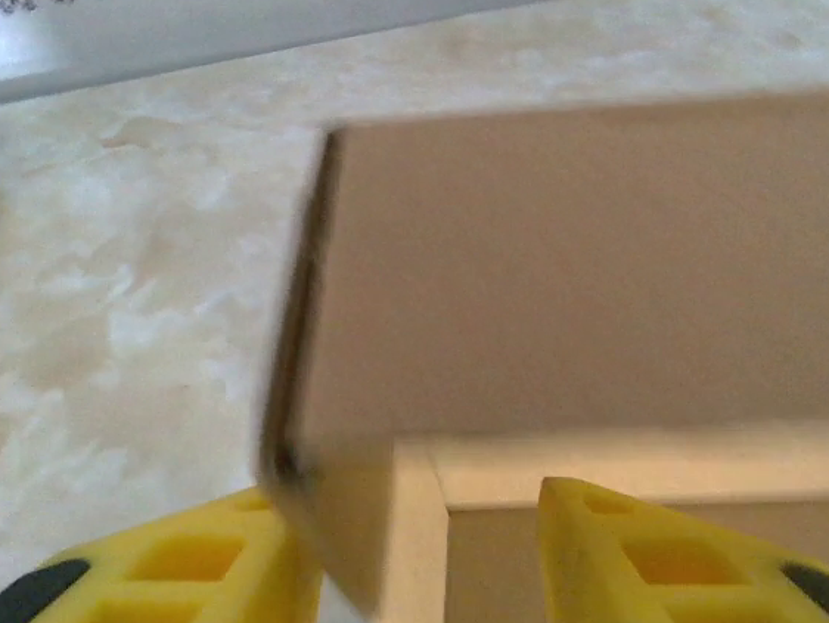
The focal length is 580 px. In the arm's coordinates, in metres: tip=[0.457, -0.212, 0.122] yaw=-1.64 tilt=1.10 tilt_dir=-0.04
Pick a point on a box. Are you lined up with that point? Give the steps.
Box: pixel (646, 301)
Going straight down, the gripper lands at: (433, 504)
Offset right in the picture ≈ 0.025 m
Offset up in the picture ≈ 0.006 m
Picture right, in the arm's axes = (cos(yaw), sin(yaw)) = (cos(-1.64), sin(-1.64)) = (-0.069, -0.998)
Picture up, in the arm's axes = (-sin(yaw), cos(yaw)) = (0.998, -0.069)
Move = offset right * picture right + offset up * picture up = 0.025 * (-0.069, -0.998) + 0.006 * (0.998, -0.069) = (0.004, -0.025) m
Target = tip + move = (0.457, -0.212) + (0.004, -0.025) = (0.461, -0.237) m
Length of the move = sqrt(0.004^2 + (-0.025)^2) = 0.025 m
Lined up (within 0.02 m)? 0.025 >= 0.02, so no
